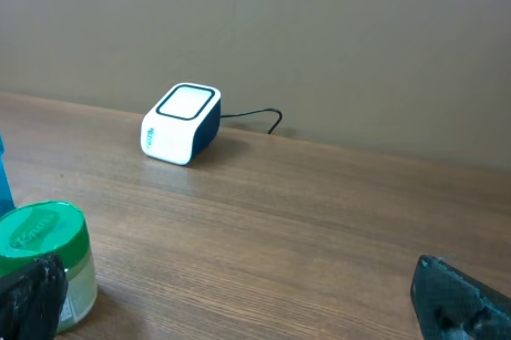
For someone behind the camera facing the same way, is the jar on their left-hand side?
yes
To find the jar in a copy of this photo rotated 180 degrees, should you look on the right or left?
right
